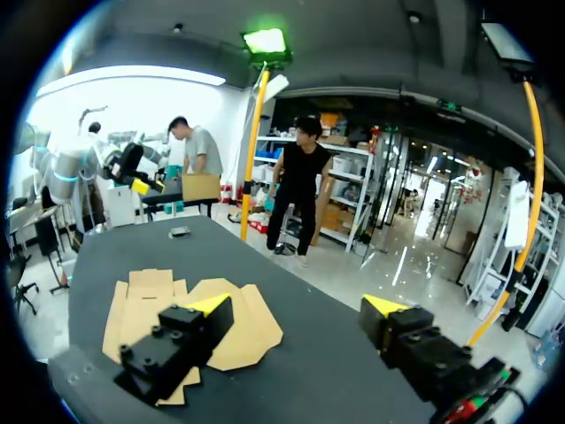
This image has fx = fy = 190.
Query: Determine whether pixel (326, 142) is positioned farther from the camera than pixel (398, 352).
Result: Yes.
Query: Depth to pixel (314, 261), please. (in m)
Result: 2.1 metres.
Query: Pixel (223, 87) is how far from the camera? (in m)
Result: 2.9 metres.
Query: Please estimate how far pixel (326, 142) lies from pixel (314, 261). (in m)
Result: 1.7 metres.
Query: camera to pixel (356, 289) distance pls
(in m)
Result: 1.7 metres.
